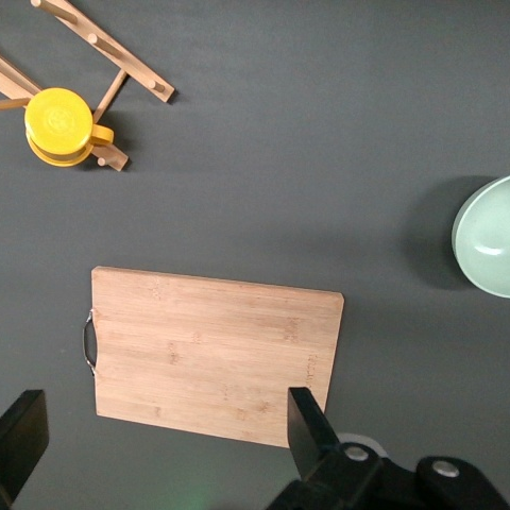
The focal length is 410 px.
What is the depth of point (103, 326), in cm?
58.1
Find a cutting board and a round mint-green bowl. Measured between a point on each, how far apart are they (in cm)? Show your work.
Cutting board: at (202, 355), depth ≈ 56.4 cm
Round mint-green bowl: at (492, 227), depth ≈ 46.1 cm
Difference across the image ≈ 36.6 cm
Depth difference = 56.4 - 46.1 = 10.3 cm
Total distance = sqrt(difference across the image^2 + depth difference^2) = sqrt(36.6^2 + 10.3^2) = 38.0 cm
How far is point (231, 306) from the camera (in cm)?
53.6
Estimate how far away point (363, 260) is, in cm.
50.3
